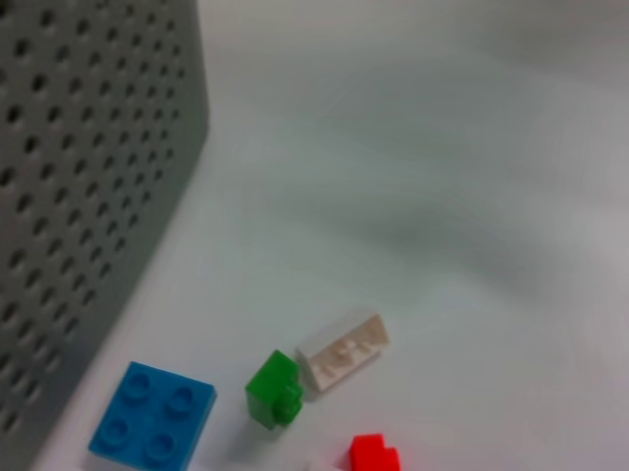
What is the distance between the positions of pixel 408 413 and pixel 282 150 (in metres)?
0.128

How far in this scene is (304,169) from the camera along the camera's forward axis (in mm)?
266

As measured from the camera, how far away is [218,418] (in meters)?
0.208

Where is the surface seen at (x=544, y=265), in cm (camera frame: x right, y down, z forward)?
(9.4, 1.0, 24.0)

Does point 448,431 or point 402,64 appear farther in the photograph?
point 402,64

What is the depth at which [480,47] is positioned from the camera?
1.007ft

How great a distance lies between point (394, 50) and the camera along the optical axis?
30.6cm

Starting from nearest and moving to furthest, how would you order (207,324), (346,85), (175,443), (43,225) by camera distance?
(43,225) < (175,443) < (207,324) < (346,85)

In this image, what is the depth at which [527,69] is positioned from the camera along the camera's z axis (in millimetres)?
299

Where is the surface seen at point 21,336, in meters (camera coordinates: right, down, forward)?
(-0.076, 0.026, 0.159)

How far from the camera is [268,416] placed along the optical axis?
192 mm

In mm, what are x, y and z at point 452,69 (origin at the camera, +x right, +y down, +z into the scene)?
(72, -85, 299)

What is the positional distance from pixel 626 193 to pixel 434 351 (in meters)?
0.115

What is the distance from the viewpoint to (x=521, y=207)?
255 mm

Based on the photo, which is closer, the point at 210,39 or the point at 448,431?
the point at 448,431

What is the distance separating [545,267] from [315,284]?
92mm

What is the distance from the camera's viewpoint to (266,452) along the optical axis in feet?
0.663

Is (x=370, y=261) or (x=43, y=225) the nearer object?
(x=43, y=225)

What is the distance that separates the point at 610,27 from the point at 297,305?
0.228 metres

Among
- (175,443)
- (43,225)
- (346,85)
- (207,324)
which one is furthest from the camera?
(346,85)

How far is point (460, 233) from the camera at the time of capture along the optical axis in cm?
24.8

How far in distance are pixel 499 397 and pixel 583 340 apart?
0.041 m

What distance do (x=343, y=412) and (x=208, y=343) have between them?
0.181ft
